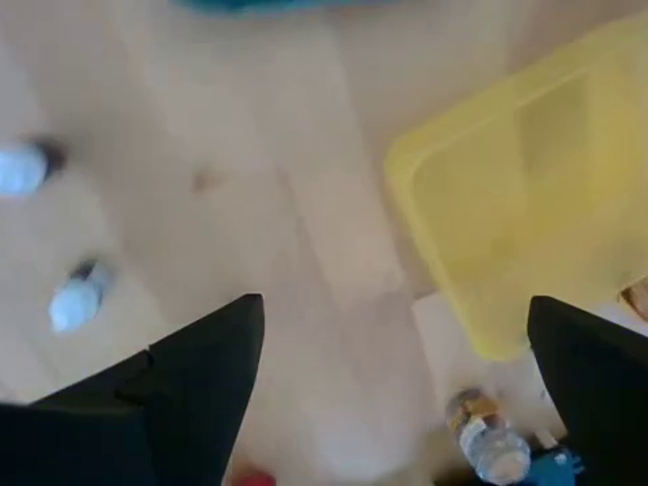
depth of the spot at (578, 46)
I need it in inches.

9.3 in.

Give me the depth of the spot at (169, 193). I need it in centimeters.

23.6 cm.

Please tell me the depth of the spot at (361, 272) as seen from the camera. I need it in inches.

10.7 in.

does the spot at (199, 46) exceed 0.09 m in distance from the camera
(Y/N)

Y.

